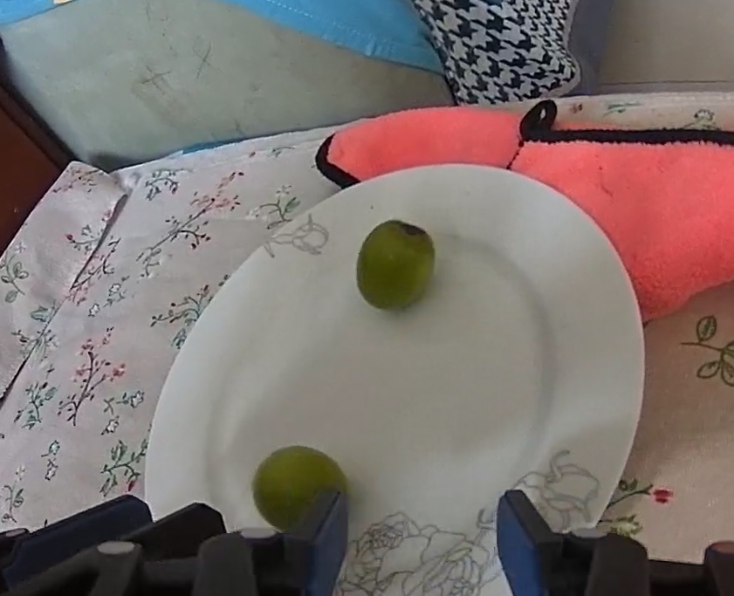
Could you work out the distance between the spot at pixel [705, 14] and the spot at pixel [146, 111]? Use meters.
0.798m
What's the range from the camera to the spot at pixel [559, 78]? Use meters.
0.497m
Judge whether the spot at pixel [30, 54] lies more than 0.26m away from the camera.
Yes
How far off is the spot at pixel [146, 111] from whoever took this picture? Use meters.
0.439m
